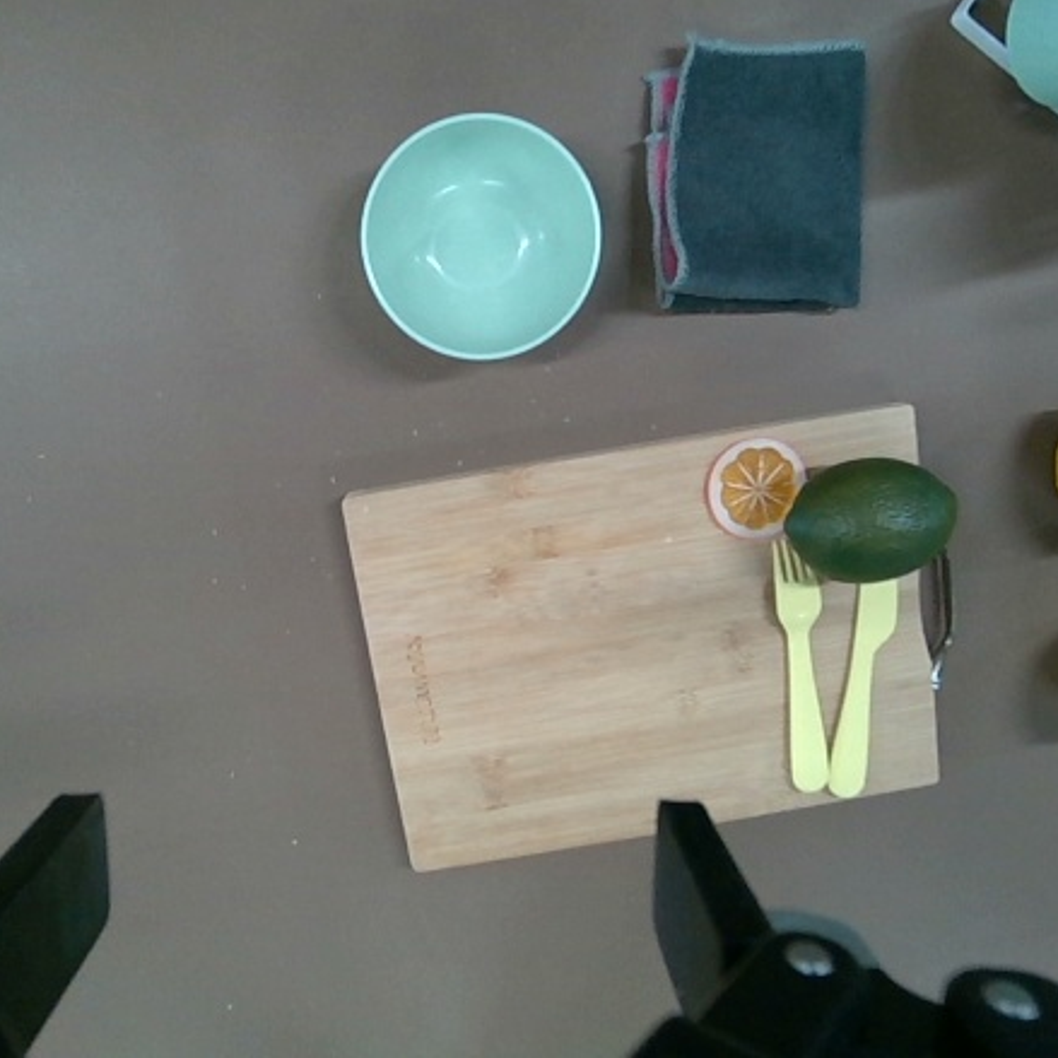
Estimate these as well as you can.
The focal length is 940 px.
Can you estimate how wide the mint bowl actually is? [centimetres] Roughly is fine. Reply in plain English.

Edge to edge, the mint bowl spans 12 centimeters.

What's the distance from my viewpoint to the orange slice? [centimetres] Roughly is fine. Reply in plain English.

Measured from the camera, the orange slice is 53 centimeters away.

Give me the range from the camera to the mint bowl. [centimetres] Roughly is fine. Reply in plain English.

The image puts the mint bowl at a depth of 50 centimeters.

